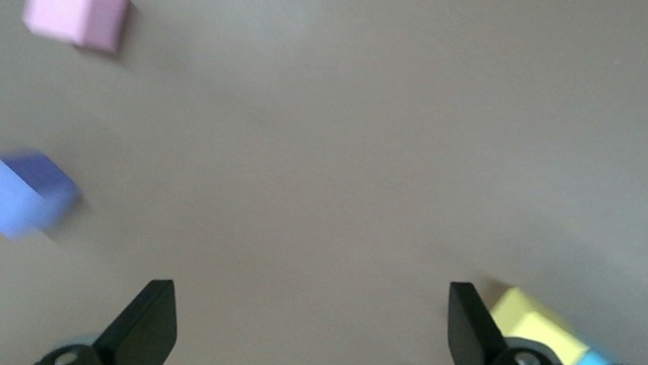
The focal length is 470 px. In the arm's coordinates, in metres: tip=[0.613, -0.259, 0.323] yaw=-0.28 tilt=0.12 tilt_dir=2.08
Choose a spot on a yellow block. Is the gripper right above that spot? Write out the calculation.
Yellow block: at (520, 316)
Where the gripper would land: (359, 191)
Gap right in the picture: about 0.150 m
Gap up in the picture: about -0.113 m
Picture right, in the arm's axes = (cos(yaw), sin(yaw)) = (cos(-0.28), sin(-0.28)) = (0.961, -0.276)
Picture up, in the arm's axes = (-sin(yaw), cos(yaw)) = (0.276, 0.961)
Move = gap right * picture right + gap up * picture up = 0.150 * (0.961, -0.276) + (-0.113) * (0.276, 0.961) = (0.113, -0.150) m
New position = tip + move = (0.613, -0.259) + (0.113, -0.150) = (0.726, -0.409) m
Length of the move = sqrt(0.113^2 + (-0.150)^2) = 0.188 m
Lined up (within 0.02 m)? 0.188 >= 0.02, so no
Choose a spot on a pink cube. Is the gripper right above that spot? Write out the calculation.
Pink cube: at (79, 10)
Where the gripper would land: (359, 191)
Gap right in the picture: about -0.270 m
Gap up in the picture: about 0.190 m
Picture right, in the arm's axes = (cos(yaw), sin(yaw)) = (cos(-0.28), sin(-0.28)) = (0.961, -0.276)
Picture up, in the arm's axes = (-sin(yaw), cos(yaw)) = (0.276, 0.961)
Move = gap right * picture right + gap up * picture up = -0.270 * (0.961, -0.276) + 0.190 * (0.276, 0.961) = (-0.207, 0.257) m
New position = tip + move = (0.613, -0.259) + (-0.207, 0.257) = (0.406, -0.002) m
Length of the move = sqrt((-0.207)^2 + 0.257^2) = 0.330 m
Lined up (within 0.02 m)? 0.330 >= 0.02, so no
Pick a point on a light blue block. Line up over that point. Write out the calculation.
Light blue block: at (594, 358)
Where the gripper would land: (359, 191)
Gap right in the picture: about 0.216 m
Gap up in the picture: about -0.151 m
Picture right, in the arm's axes = (cos(yaw), sin(yaw)) = (cos(-0.28), sin(-0.28)) = (0.961, -0.276)
Picture up, in the arm's axes = (-sin(yaw), cos(yaw)) = (0.276, 0.961)
Move = gap right * picture right + gap up * picture up = 0.216 * (0.961, -0.276) + (-0.151) * (0.276, 0.961) = (0.166, -0.205) m
New position = tip + move = (0.613, -0.259) + (0.166, -0.205) = (0.779, -0.464) m
Length of the move = sqrt(0.166^2 + (-0.205)^2) = 0.264 m
Lined up to begin with (within 0.02 m)? 0.264 >= 0.02, so no
